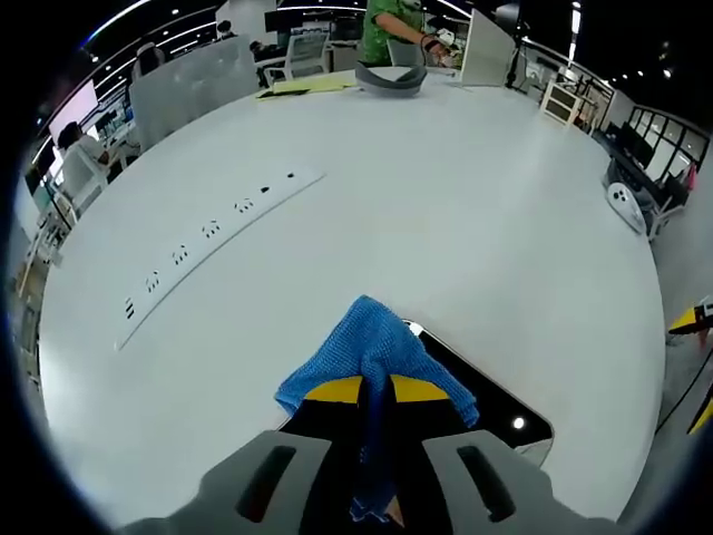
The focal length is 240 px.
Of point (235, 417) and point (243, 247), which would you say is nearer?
point (235, 417)

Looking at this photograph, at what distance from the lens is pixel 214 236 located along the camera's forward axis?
7.60 inches

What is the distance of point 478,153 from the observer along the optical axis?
298 millimetres

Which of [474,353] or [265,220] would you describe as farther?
[265,220]

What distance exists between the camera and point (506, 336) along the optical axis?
0.15 meters

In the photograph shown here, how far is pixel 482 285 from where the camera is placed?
0.17 meters

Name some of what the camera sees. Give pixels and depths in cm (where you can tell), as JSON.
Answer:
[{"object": "mirror", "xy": [496, 397]}, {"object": "long white power strip", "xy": [212, 227], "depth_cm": 19.9}, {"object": "blue cleaning cloth", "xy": [372, 351], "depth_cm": 11.4}]

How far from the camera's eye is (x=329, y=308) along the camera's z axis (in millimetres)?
161

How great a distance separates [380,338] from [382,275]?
67 millimetres

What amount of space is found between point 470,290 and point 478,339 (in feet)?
0.13

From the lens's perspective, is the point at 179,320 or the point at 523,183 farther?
the point at 523,183

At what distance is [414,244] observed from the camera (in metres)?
0.19

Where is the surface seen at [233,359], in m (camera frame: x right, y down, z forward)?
(-0.094, 0.059, 0.136)

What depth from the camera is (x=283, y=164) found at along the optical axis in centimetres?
25.7

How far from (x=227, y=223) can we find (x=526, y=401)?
0.993 feet

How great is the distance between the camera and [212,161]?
27.7 cm

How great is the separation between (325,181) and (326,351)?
0.19 meters

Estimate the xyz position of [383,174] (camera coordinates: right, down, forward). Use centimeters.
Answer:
(1.6, -11.1, 24.6)
